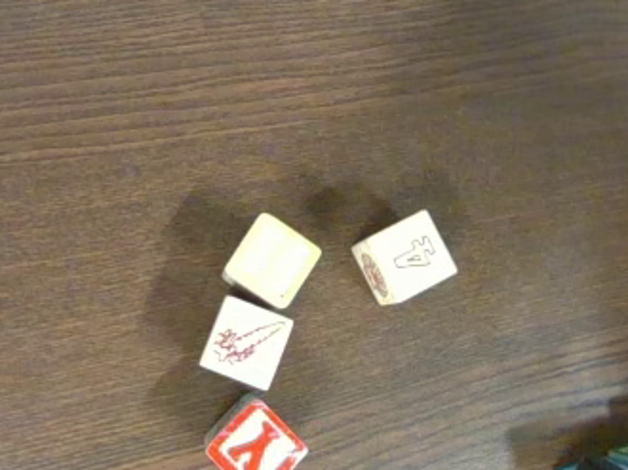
Can I get the width of the plain pale cube?
3.0 cm
How far off is the red drawing from whoever took this picture?
24.8 cm
